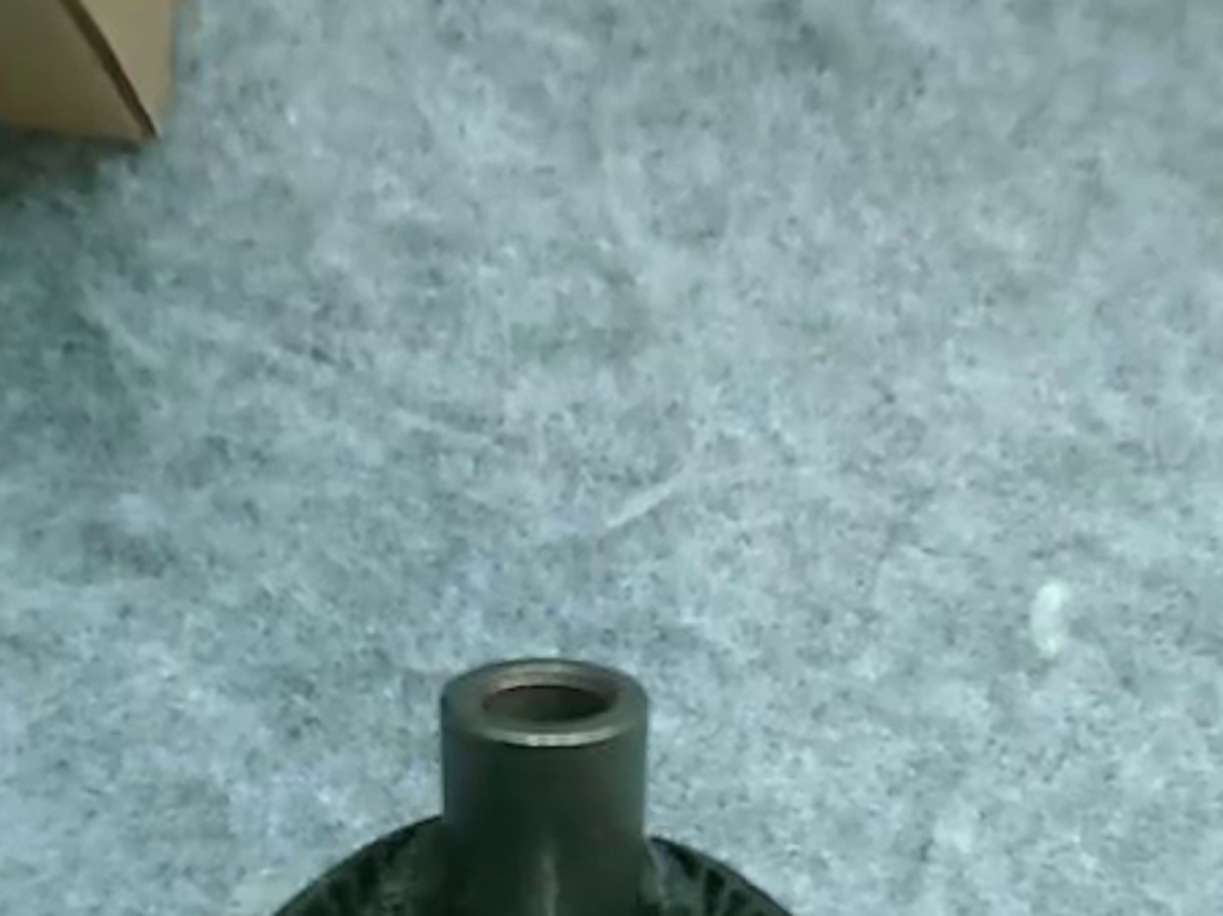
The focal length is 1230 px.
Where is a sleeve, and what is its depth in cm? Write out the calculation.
Position in the image: (541, 791)
Endpoints: (455, 873), (647, 870)
Size in the image = √((647 − 455)² + (873 − 870)²) = 192 px
Physical size ≈ 1.7 cm
Depth = focal length × physical size ÷ size in the image = 1230 × 1.7 ÷ 192 = 10.9 cm
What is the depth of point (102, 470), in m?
0.15
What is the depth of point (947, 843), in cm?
15.7
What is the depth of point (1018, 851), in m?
0.16
